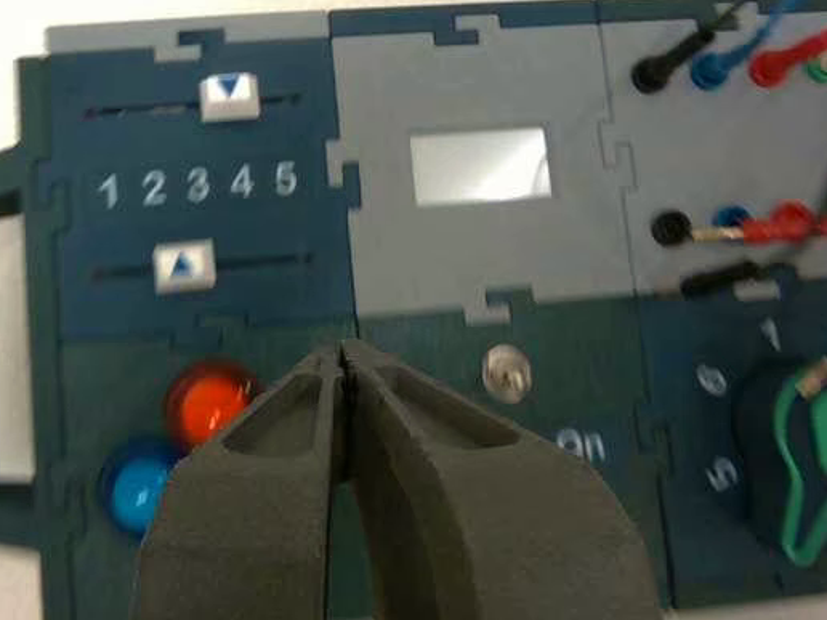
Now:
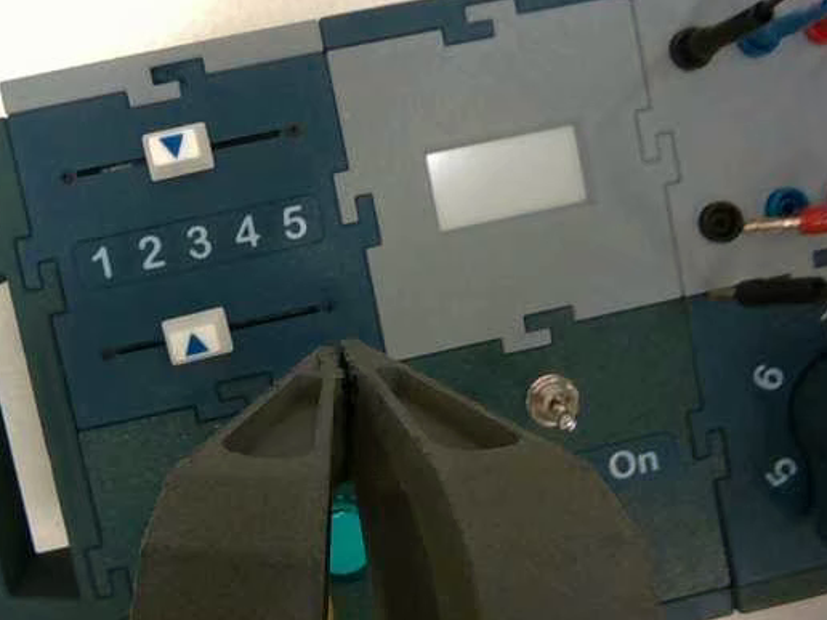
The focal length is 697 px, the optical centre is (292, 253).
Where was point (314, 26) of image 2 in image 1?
[323, 15]
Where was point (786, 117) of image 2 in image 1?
[733, 144]
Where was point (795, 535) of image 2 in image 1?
[734, 540]
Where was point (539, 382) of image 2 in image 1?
[494, 352]
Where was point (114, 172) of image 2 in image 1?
[132, 114]
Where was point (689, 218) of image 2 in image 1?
[643, 222]
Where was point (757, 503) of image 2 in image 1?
[697, 500]
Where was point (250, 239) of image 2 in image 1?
[244, 188]
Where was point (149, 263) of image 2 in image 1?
[151, 196]
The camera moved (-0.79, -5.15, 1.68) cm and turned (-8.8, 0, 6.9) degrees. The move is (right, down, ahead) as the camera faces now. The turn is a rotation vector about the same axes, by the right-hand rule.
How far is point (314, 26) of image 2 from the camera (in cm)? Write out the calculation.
Same point in image 1: (323, 15)
Lens distortion: small
With the camera's turn undone = (323, 15) rotated by (8.8, 0, -6.9) degrees = (288, -114)
Disparity in y = -114 - 26 = -140 px
Pixels from centre = -114 - 253 = -367 px
Depth = (focal length * move down - pixels from centre * move ahead) / disparity = (697 * (-5.15) - (-367) * 1.68) / (-140) = (-3589.55 - (-616.56)) / (-140) = -2972.99 / (-140) = 21.2 cm
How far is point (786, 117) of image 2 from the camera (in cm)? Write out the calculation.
Same point in image 1: (733, 144)
Lens distortion: small
With the camera's turn undone = (733, 144) rotated by (8.8, 0, -6.9) degrees = (728, -25)
Disparity in y = -25 - 117 = -142 px
Pixels from centre = -25 - 253 = -278 px
Depth = (focal length * move down - pixels from centre * move ahead) / disparity = (697 * (-5.15) - (-278) * 1.68) / (-142) = (-3589.55 - (-467.04)) / (-142) = -3122.51 / (-142) = 22.0 cm
